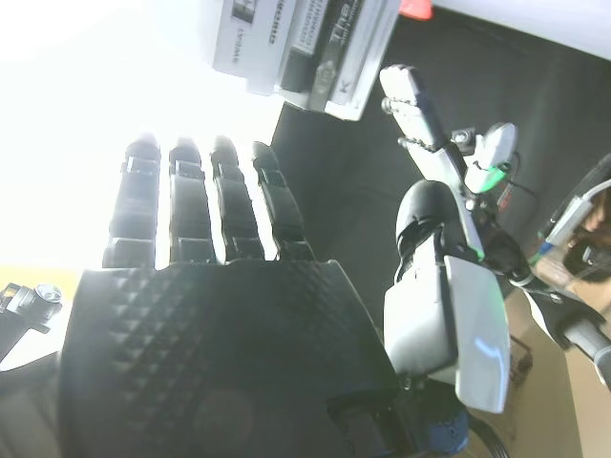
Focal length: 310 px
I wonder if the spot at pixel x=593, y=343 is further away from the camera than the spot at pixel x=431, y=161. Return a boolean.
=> True
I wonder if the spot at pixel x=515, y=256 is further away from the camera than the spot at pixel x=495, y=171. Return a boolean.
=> True
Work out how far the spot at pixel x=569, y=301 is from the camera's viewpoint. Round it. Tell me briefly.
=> Close to 53 cm.
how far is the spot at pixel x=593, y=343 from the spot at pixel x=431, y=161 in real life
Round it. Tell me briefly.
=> Looks like 43 cm.
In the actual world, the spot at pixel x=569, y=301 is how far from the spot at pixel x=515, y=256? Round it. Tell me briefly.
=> About 14 cm apart.
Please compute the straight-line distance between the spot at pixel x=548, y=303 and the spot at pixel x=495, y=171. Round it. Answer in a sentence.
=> My estimate is 34 cm.
